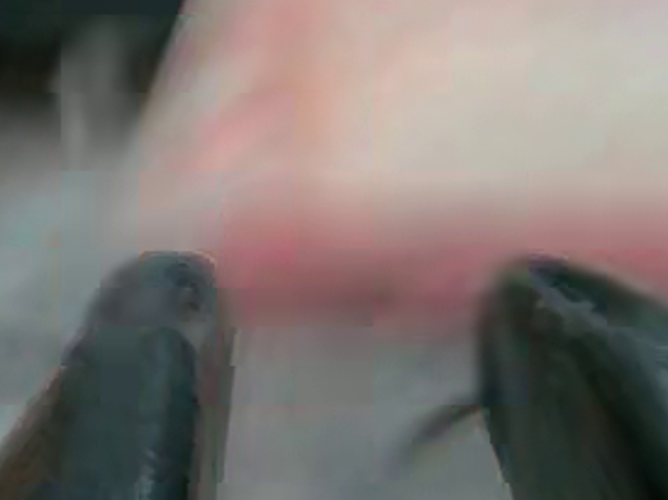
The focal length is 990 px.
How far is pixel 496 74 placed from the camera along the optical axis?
0.902ft

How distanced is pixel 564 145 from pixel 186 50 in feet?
0.39

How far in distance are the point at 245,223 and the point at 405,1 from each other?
0.14 m

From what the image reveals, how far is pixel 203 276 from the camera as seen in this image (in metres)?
0.09

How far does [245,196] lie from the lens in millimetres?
222

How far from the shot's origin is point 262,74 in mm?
281

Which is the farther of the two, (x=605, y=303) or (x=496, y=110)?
(x=496, y=110)

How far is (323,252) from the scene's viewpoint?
0.20m

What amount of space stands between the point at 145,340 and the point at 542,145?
0.18 metres

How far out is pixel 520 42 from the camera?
29.3 centimetres

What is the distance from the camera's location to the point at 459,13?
317mm

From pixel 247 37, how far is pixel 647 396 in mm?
254

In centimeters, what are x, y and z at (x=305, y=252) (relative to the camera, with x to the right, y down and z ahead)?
(-0.6, 0.1, 20.4)

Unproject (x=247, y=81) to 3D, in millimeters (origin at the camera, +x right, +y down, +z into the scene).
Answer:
(-24, -46, 276)

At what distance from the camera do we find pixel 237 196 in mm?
222

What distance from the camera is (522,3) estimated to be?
32.3 centimetres

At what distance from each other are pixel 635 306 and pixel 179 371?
0.04 metres

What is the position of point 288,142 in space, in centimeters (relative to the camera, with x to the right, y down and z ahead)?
(-1.1, -2.6, 24.3)
